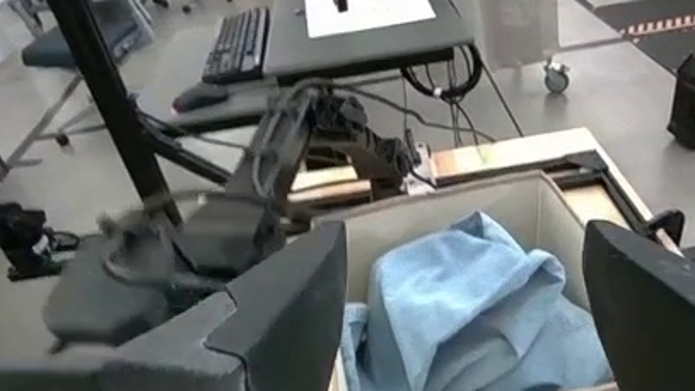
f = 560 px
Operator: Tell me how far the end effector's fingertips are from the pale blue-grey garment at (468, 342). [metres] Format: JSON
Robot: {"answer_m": 0.418}
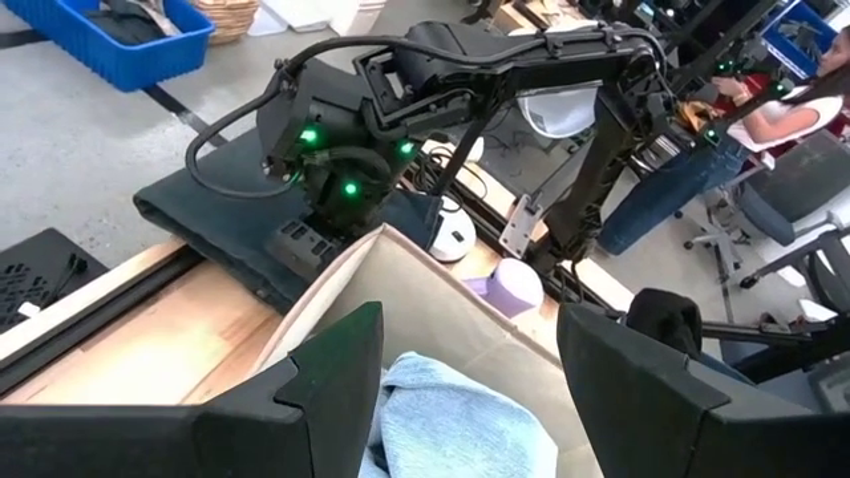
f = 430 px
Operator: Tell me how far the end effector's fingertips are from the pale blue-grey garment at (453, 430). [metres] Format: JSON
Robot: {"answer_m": 0.178}
